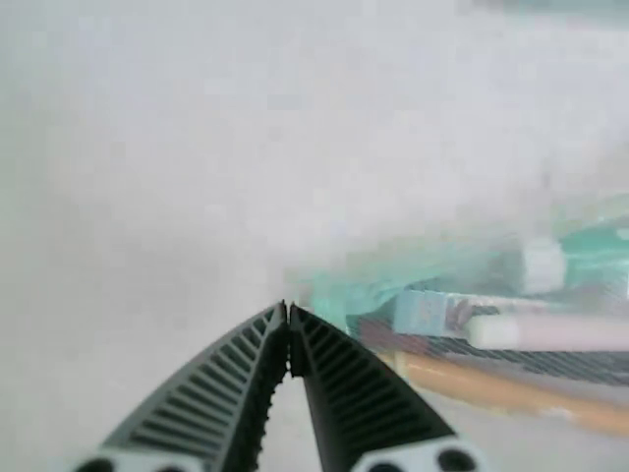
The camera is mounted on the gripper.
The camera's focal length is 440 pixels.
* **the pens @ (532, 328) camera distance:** 0.15m.
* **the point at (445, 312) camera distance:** 0.16m.
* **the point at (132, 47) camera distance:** 0.15m.
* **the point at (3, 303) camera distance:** 0.17m.
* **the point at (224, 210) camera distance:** 0.16m.
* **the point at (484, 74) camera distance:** 0.15m.
